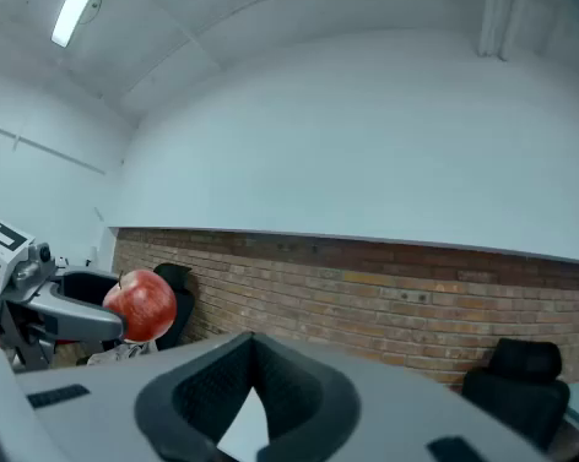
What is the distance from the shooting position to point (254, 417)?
1.849ft

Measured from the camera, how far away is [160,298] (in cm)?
14.8

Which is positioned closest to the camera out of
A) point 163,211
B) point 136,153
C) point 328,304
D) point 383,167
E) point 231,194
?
point 383,167

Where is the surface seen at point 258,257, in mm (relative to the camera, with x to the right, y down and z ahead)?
(-173, 150, 1010)

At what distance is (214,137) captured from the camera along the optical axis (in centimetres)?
112.8

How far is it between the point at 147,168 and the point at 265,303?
1.531m

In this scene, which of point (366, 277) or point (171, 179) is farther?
point (171, 179)

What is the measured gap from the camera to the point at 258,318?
0.925m

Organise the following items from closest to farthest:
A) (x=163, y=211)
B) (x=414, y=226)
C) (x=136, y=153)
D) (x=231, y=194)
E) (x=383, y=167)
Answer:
(x=414, y=226) → (x=383, y=167) → (x=231, y=194) → (x=163, y=211) → (x=136, y=153)

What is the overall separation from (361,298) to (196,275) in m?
0.988

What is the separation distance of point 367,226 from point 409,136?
1.632 ft

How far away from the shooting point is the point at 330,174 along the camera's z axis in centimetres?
84.1

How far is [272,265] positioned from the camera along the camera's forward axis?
97.6 cm

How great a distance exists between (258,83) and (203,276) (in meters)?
1.391

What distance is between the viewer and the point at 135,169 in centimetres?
142.2

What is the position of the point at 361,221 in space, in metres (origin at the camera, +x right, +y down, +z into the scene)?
(0.299, -0.043, 0.760)

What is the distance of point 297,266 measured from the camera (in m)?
0.939

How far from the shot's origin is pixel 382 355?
2.352 feet

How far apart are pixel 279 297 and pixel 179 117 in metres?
1.704

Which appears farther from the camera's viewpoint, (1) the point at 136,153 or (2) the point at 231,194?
(1) the point at 136,153

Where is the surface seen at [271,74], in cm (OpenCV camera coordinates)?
(-9.7, -112.6, 111.9)

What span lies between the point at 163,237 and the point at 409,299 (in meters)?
1.656

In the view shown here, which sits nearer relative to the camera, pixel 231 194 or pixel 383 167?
pixel 383 167
